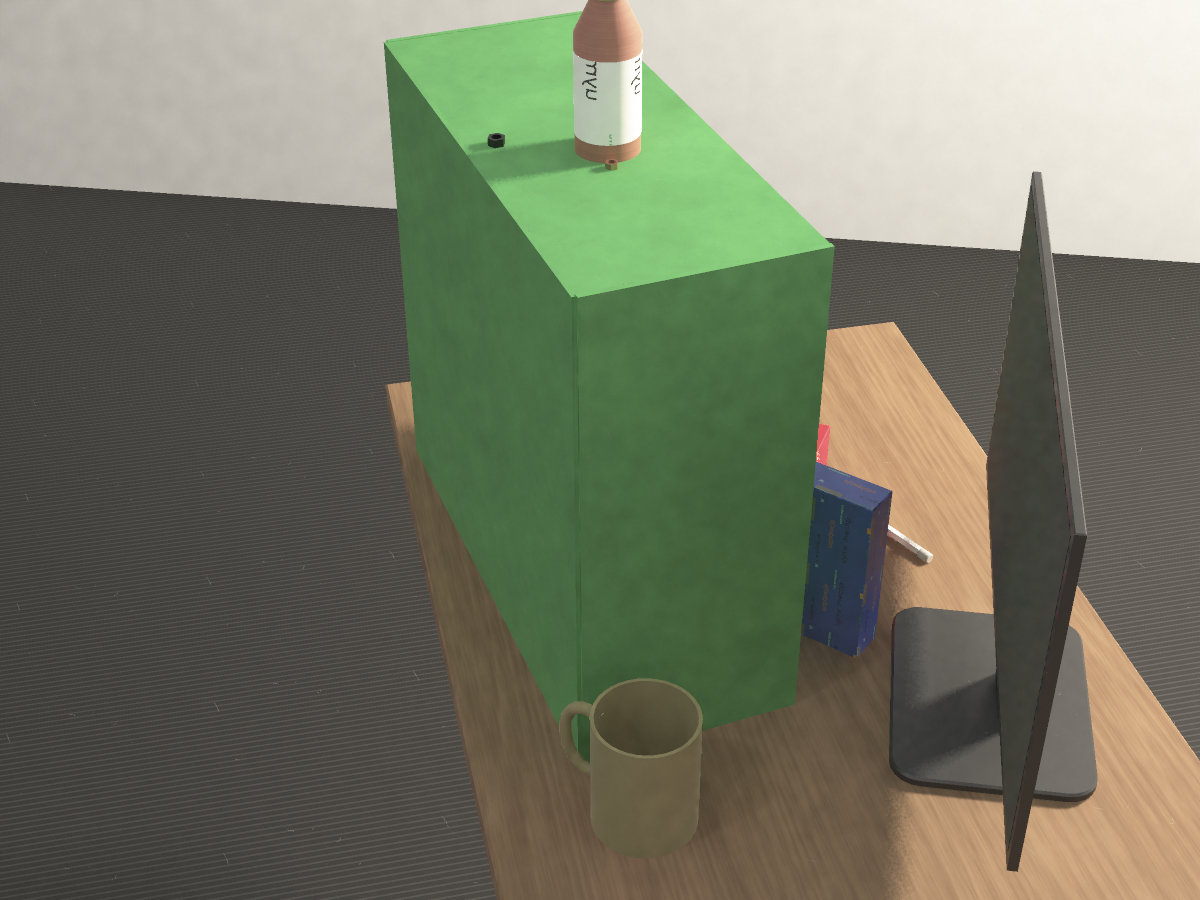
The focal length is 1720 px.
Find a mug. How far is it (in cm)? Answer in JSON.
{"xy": [641, 786], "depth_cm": 131.2}
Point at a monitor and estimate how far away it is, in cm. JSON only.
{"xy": [1026, 591], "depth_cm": 127.4}
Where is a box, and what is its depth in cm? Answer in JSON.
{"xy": [845, 560], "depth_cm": 149.5}
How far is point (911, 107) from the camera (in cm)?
381.8
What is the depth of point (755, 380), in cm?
127.8
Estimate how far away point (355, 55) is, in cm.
394.3
